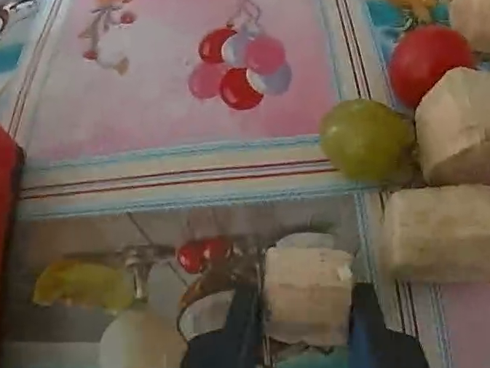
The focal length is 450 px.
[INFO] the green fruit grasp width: 28 millimetres.
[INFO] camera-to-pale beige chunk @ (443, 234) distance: 113 millimetres.
